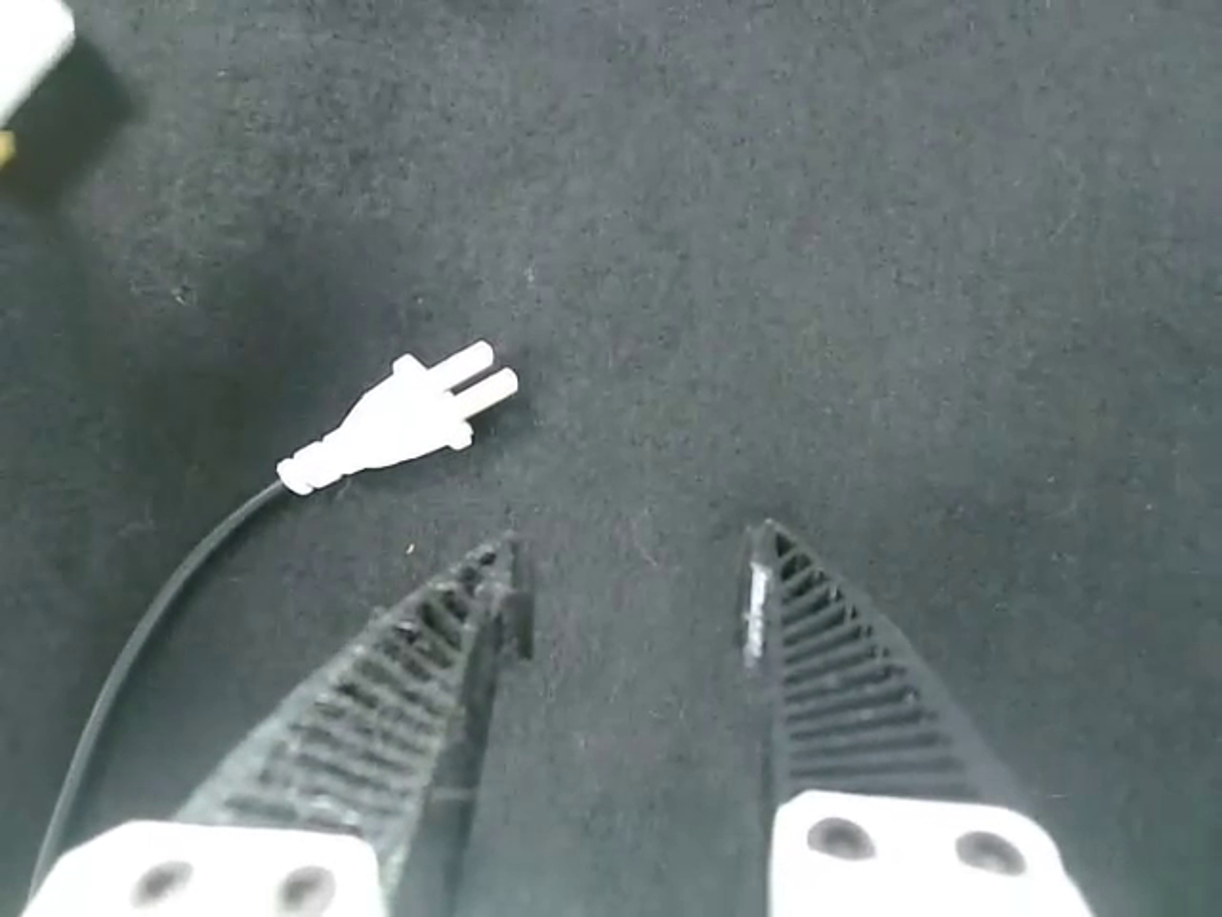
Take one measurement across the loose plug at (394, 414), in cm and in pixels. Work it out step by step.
Real size ≈ 1.8 cm
Opposite edges: (384, 379), (407, 459)
Apparent size = √((407 - 384)² + (459 - 379)²) = 83 px
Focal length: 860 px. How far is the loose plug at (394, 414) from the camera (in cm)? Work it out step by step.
Depth = focal length × real size / apparent size = 860 × 1.8 / 83 = 18.7 cm
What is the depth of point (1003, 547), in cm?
19.2
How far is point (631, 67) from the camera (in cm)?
20.1
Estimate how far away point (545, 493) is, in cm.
19.0
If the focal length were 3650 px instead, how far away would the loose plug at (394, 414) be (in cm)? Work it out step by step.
Depth = focal length × real size / apparent size = 3650 × 1.8 / 83 = 79.2 cm
